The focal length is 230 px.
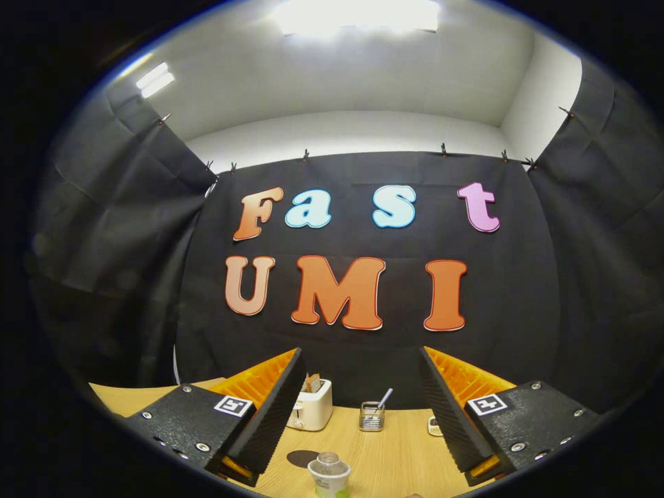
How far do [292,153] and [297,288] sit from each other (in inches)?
54.33

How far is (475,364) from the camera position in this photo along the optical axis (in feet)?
1.81

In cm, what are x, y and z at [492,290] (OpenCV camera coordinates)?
(55.8, 16.6, 63.9)

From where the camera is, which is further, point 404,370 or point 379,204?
point 379,204

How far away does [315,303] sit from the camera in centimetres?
80.1

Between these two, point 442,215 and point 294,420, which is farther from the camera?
point 442,215

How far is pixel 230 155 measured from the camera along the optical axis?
194.2 cm

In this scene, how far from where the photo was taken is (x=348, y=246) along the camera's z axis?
0.87 meters

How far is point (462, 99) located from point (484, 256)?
79.04 inches

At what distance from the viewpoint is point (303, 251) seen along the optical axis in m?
0.92

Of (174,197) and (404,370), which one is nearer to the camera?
(404,370)

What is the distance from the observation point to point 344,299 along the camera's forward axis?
772 mm

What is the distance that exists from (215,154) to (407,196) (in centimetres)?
220.3

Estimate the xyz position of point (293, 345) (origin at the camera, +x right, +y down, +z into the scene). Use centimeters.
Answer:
(-15.4, 40.6, 76.7)

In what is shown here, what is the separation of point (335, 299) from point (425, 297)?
309mm

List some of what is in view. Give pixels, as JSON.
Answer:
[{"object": "coaster", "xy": [302, 458]}, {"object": "counter", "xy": [392, 449]}, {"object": "bottle", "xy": [329, 458]}]

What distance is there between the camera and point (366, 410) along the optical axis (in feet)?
1.63

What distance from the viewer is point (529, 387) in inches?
1.95
